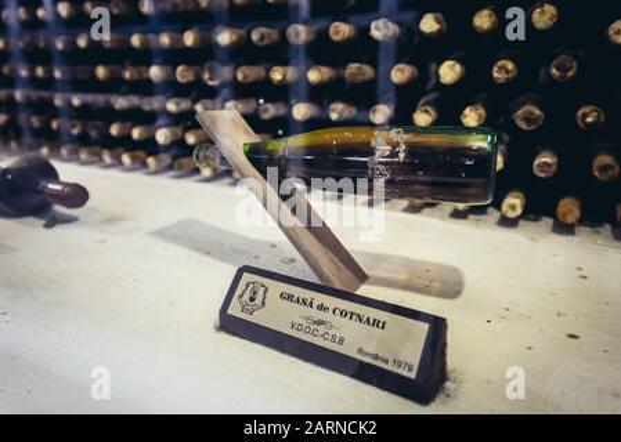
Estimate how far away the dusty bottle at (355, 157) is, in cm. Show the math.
Edges: (245, 157), (496, 157)
Actual size ≈ 29.4 cm
Apparent size = 496 − 245 = 251 px
Focal length ≈ 460 px
Distance from the camera = focal length × actual size / apparent size = 460 × 29.4 / 251 = 53.9 cm
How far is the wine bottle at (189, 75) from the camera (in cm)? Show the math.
Edges: (174, 74), (200, 74)
Actual size ≈ 7.0 cm
Apparent size = 200 − 174 = 26 px
Distance from the camera = focal length × actual size / apparent size = 460 × 7.0 / 26 = 123.8 cm
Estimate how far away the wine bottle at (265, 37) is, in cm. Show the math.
Edges: (250, 36), (280, 36)
Actual size ≈ 7.4 cm
Apparent size = 280 − 250 = 30 px
Distance from the camera = focal length × actual size / apparent size = 460 × 7.4 / 30 = 113.5 cm
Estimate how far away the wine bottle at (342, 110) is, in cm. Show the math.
Edges: (327, 110), (357, 110)
Actual size ≈ 6.8 cm
Apparent size = 357 − 327 = 30 px
Distance from the camera = focal length × actual size / apparent size = 460 × 6.8 / 30 = 104.3 cm
